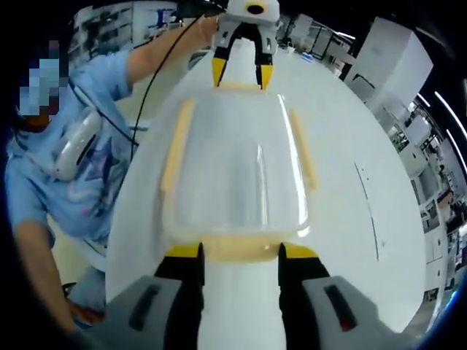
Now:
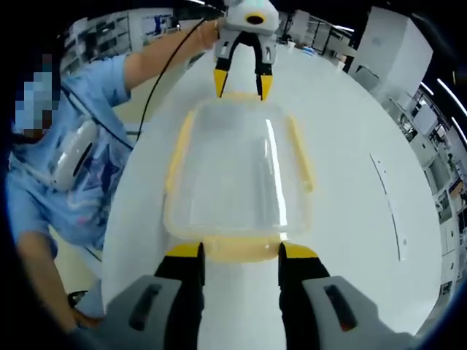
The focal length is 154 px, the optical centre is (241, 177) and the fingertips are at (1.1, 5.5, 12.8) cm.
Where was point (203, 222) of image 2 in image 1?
[202, 222]
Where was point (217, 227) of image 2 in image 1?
[217, 227]
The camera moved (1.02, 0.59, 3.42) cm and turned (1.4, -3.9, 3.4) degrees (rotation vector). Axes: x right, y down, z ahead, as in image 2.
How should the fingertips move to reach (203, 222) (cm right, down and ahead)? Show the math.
Match in image 1: (202, 222)
Lens distortion: small
With the camera's turn undone = (202, 222) rotated by (-1.4, 3.9, -3.4) degrees = (216, 227)
Parallax in x = 216 - 203 = 13 px
Pixels from centre = 216 - 241 = -25 px
Depth = (focal length × move right - pixels from centre × move ahead) / parallax = (154 × 1.02 - (-25) × 3.42) / 13 = (157.08 - (-85.5)) / 13 = 242.58 / 13 = 18.7 cm
Right of the camera ≈ -5.0 cm
Down from the camera ≈ 5.8 cm
From the fingertips = (right, down, depth) - fingertips = (-5.0, 5.8, 18.7) - (1.1, 5.5, 12.8) = (-6.1, 0.3, 5.9) cm
Between the fingers? no
